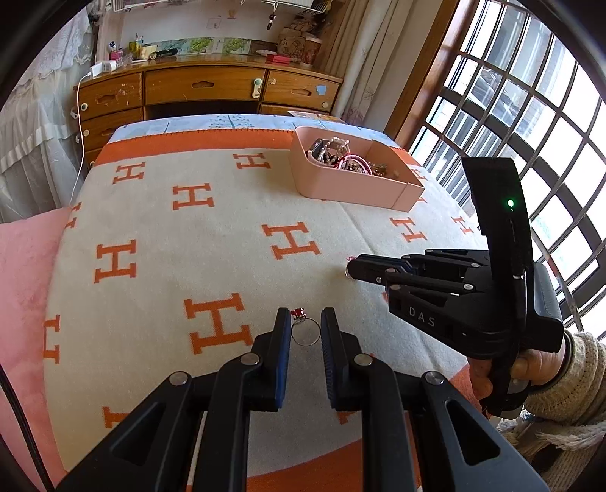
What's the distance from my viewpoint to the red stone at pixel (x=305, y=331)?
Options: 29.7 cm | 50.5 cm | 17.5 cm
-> 17.5 cm
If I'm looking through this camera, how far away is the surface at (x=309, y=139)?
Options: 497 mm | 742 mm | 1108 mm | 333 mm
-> 333 mm
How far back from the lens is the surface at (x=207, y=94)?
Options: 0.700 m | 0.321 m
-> 0.700 m
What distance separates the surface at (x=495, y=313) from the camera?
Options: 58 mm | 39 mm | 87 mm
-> 87 mm
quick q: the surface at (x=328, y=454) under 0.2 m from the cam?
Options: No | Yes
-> Yes
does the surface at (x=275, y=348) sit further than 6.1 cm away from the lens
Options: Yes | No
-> Yes
